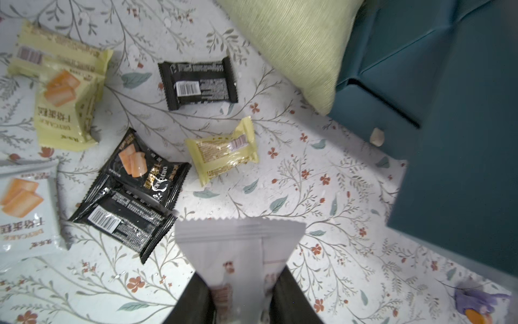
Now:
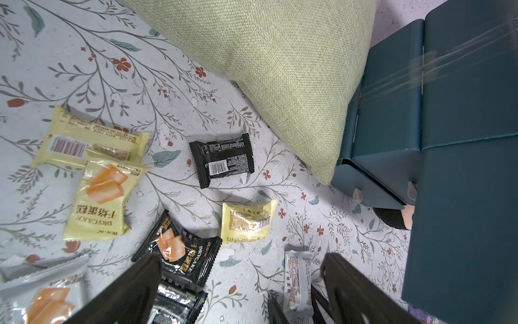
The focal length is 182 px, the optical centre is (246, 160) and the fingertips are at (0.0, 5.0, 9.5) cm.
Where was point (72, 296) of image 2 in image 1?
[41, 190]
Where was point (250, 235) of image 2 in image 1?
[225, 161]
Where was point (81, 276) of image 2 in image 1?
[50, 175]
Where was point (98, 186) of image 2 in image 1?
[54, 90]
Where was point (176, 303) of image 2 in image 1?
[140, 217]
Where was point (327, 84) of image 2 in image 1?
out of view
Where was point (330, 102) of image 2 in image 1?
out of view
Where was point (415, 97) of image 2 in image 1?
out of view
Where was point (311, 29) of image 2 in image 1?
out of view
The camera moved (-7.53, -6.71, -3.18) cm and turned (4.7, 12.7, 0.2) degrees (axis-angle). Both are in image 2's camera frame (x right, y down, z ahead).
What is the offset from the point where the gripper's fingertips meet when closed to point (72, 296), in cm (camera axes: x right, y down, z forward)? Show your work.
Same point in image 1: (41, 190)
Lens distortion: small
Without the rotation = (41, 190) rotated by (-4.7, -12.7, -0.2) degrees = (-91, 221)
Parallax in x = -91 - 72 = -163 px
Pixels from centre = -91 - 246 = -337 px
Depth = (focal length * move right - pixels from centre * move ahead) / parallax = (182 * (-7.53) - (-337) * (-3.18)) / (-163) = (-1370.46 - 1071.66) / (-163) = -2442.12 / (-163) = 15.0 cm
Right of the camera ~ -14.4 cm
Down from the camera ~ 10.6 cm
Offset = (right, down, depth) - fingertips = (-14.4, 10.6, 15.0) - (0.0, 5.0, 9.5) = (-14.4, 5.6, 5.5) cm
Is that point where the fingertips would close? no
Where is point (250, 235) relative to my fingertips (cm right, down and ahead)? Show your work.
Same point in image 1: (225, 161)
Lens distortion: small
Without the rotation = (225, 161) rotated by (-4.7, -12.7, -0.2) degrees = (182, 177)
Parallax in x = 182 - 250 = -68 px
Pixels from centre = 182 - 246 = -64 px
Depth = (focal length * move right - pixels from centre * move ahead) / parallax = (182 * (-7.53) - (-64) * (-3.18)) / (-68) = (-1370.46 - 203.52) / (-68) = -1573.98 / (-68) = 23.1 cm
Right of the camera ~ 0.5 cm
Down from the camera ~ 8.9 cm
Offset = (right, down, depth) - fingertips = (0.5, 8.9, 23.1) - (0.0, 5.0, 9.5) = (0.5, 3.9, 13.6) cm
Is that point where the fingertips would close? no
